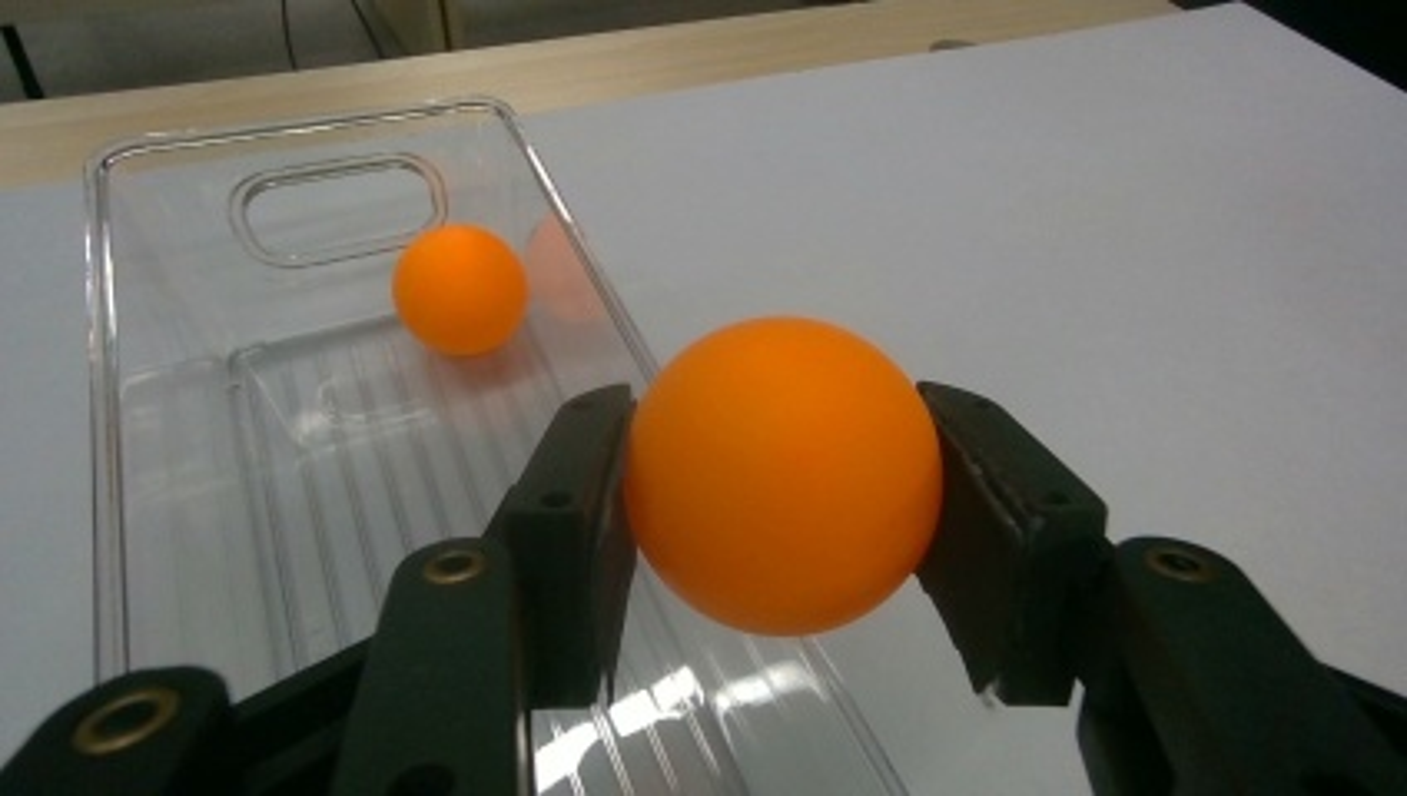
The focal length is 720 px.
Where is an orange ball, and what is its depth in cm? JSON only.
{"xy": [784, 465], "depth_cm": 6.7}
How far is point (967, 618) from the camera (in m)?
0.077
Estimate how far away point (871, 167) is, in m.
0.338
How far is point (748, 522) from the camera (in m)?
0.069
